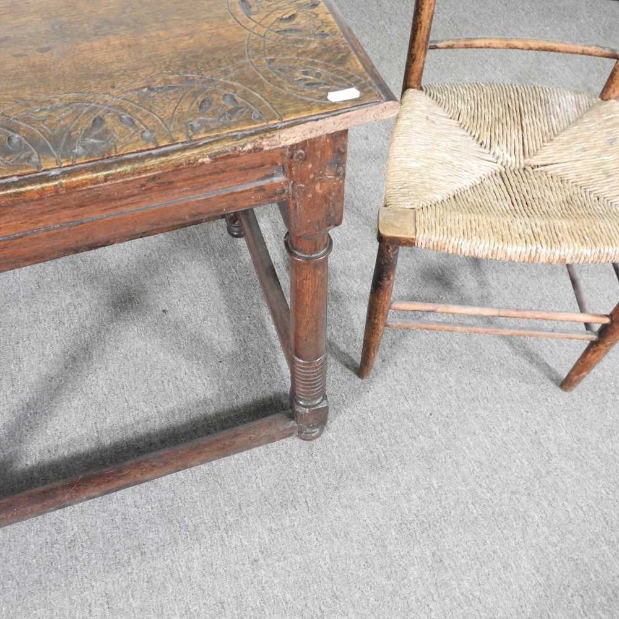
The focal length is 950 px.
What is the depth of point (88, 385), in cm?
217.9
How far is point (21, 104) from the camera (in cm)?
141.2
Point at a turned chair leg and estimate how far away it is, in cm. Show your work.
Pixel: (379, 305)
Opposite edges: (365, 377), (390, 246)
Size in the image = sqrt((390 - 365)^2 + (377 - 246)^2) = 133 px
Real size ≈ 27.0 cm
Distance = focal length * real size / size in the image = 950 * 27.0 / 133 = 192.9 cm
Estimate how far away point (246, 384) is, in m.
2.181
